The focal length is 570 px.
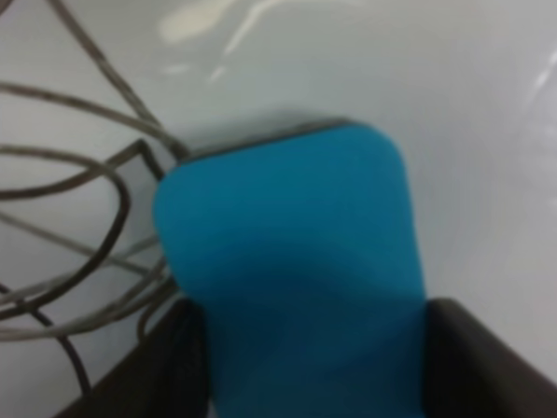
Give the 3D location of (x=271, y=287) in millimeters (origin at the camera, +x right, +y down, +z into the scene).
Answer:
(-1, 15, 108)

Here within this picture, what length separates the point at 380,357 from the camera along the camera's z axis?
0.367ft

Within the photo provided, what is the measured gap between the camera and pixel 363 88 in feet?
0.363

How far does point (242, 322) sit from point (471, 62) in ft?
0.219

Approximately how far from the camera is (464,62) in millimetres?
110

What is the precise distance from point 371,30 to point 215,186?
4.2cm

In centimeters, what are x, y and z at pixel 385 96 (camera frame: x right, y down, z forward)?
(2.1, -2.2, 11.1)

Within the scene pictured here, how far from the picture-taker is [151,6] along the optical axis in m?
0.106

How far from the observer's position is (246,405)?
0.374 ft

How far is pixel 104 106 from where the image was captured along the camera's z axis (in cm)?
11.1

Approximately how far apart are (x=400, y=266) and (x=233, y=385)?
4.0cm

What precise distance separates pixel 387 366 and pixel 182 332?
0.135 feet

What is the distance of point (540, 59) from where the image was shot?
0.111 meters

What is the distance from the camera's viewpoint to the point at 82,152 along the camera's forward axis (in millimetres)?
113

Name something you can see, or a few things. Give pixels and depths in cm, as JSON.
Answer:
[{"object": "notes", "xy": [294, 258], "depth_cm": 10.7}]
